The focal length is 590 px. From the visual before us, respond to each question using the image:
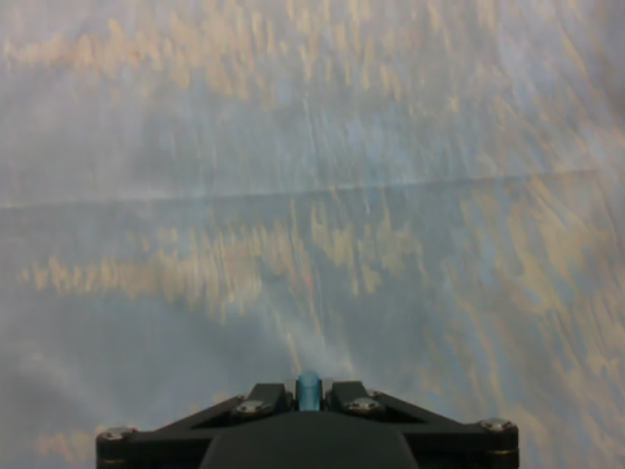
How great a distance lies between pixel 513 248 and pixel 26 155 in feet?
1.029

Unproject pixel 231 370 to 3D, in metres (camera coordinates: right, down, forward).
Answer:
(-0.052, 0.088, 0.381)

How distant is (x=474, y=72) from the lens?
374 millimetres

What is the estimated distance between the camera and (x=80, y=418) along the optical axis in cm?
37.9

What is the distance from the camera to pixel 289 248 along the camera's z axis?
37.7cm

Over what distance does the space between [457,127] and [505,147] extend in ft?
0.112

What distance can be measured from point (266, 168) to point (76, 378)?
179 mm

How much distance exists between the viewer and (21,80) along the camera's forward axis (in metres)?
0.364

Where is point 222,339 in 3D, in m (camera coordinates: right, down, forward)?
(-0.058, 0.067, 0.379)

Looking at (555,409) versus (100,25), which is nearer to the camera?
(100,25)

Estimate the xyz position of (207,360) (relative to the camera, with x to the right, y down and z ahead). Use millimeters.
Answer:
(-67, 81, 380)

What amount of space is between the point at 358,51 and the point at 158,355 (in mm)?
231

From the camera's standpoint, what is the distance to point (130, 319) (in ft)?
1.234

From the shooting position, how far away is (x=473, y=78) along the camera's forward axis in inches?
14.73

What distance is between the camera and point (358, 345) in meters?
0.383

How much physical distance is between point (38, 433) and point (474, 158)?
0.329 metres

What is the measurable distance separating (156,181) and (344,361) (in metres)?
0.166

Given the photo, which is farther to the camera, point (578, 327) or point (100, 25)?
point (578, 327)

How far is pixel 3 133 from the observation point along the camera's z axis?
1.200ft

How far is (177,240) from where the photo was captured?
374 millimetres
